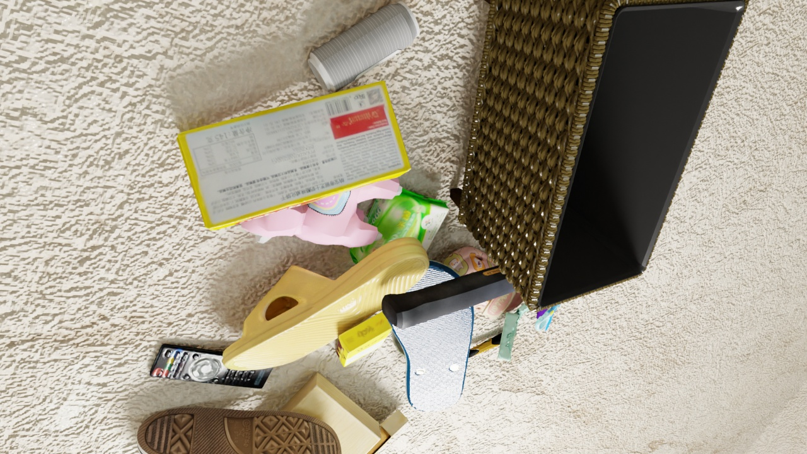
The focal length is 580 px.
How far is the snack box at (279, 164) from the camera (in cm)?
55.1
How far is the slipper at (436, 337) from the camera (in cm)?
80.6
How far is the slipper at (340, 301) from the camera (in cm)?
67.8
